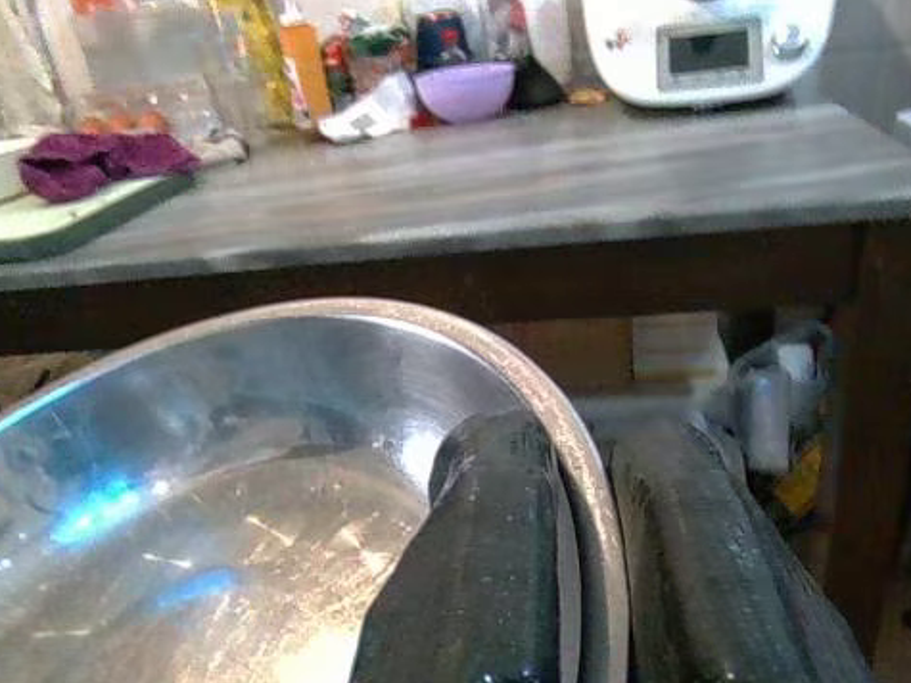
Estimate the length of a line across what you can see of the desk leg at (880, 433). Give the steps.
Actual size ≈ 6.6 cm
Edge pixels: (834, 426), (910, 438)
Apparent size = sqrt((910 - 834)^2 + (438 - 426)^2) = 77 px
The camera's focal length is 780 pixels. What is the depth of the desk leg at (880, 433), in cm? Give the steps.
Depth = focal length * actual size / apparent size = 780 * 6.6 / 77 = 66.9 cm
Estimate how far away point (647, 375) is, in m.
1.20
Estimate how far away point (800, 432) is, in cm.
108.1
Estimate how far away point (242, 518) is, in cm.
17.4
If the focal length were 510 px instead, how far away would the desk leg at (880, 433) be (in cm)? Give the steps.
Depth = focal length * actual size / apparent size = 510 * 6.6 / 77 = 43.7 cm
